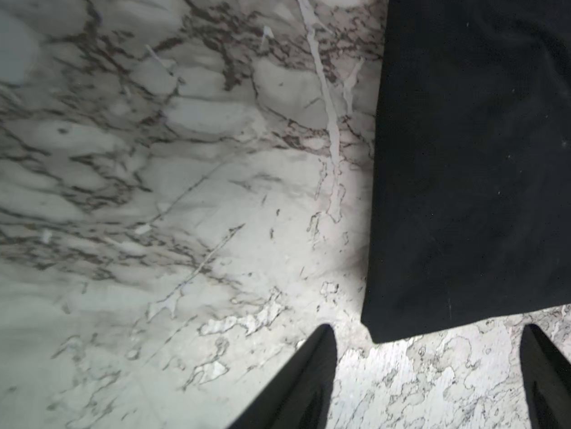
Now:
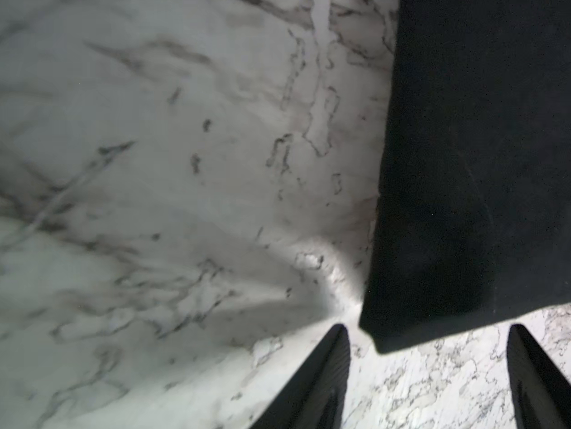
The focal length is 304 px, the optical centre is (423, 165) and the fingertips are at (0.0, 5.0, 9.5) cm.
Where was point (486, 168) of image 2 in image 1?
[435, 221]
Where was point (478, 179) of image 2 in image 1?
[431, 228]
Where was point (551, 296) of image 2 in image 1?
[495, 309]
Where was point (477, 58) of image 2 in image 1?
[422, 159]
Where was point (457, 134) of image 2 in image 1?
[414, 202]
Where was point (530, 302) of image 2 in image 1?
[478, 313]
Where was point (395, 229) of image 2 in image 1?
[382, 264]
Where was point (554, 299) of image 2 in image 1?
[497, 312]
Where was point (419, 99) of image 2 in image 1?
[390, 186]
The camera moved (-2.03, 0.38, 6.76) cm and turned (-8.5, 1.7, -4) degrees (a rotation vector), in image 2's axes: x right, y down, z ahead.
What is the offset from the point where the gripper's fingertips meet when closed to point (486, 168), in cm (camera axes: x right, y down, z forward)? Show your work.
Same point in image 1: (435, 221)
Lens distortion: small
With the camera's turn undone = (435, 221) rotated by (8.5, -1.7, 4) degrees = (424, 176)
Parallax in x = 424 - 486 = -62 px
Pixels from centre = 424 - 423 = 1 px
Depth = (focal length * move right - pixels from centre * move ahead) / parallax = (304 * (-2.03) - 1 * 6.76) / (-62) = (-617.12 - 6.76) / (-62) = -623.88 / (-62) = 10.1 cm
Right of the camera = (x - centre x) * depth / focal length = (486 - 423) * 10.1 / 304 = 2.1 cm
Down from the camera = (y - centre y) * depth / focal length = (168 - 165) * 10.1 / 304 = 0.1 cm
Offset = (right, down, depth) - fingertips = (2.1, 0.1, 10.1) - (0.0, 5.0, 9.5) = (2.1, -4.9, 0.6) cm
Between the fingers? no
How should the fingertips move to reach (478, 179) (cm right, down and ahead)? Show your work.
Same point in image 1: (431, 228)
Lens distortion: small
With the camera's turn undone = (431, 228) rotated by (8.5, -1.7, 4) degrees = (419, 182)
Parallax in x = 419 - 478 = -59 px
Pixels from centre = 419 - 423 = -4 px
Depth = (focal length * move right - pixels from centre * move ahead) / parallax = (304 * (-2.03) - (-4) * 6.76) / (-59) = (-617.12 - (-27.04)) / (-59) = -590.08 / (-59) = 10.0 cm
Right of the camera = (x - centre x) * depth / focal length = (478 - 423) * 10.0 / 304 = 1.8 cm
Down from the camera = (y - centre y) * depth / focal length = (179 - 165) * 10.0 / 304 = 0.5 cm
Offset = (right, down, depth) - fingertips = (1.8, 0.5, 10.0) - (0.0, 5.0, 9.5) = (1.8, -4.5, 0.5) cm
Between the fingers? no
